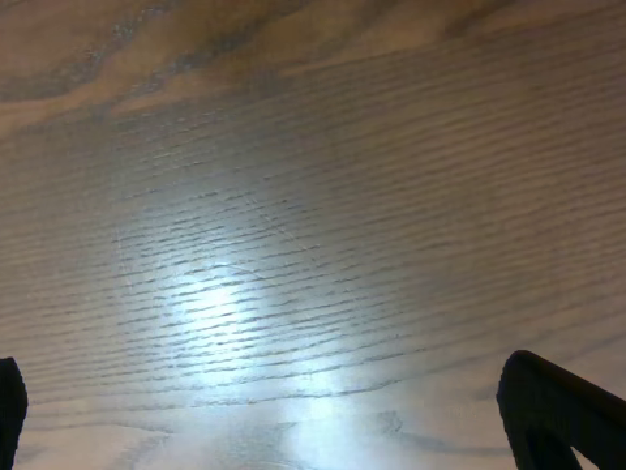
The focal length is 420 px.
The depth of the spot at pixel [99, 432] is 241mm.
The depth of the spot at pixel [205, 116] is 180mm.
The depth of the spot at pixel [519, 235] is 201mm.
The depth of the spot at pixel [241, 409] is 235mm.
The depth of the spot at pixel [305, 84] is 177mm.
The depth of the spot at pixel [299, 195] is 193mm.
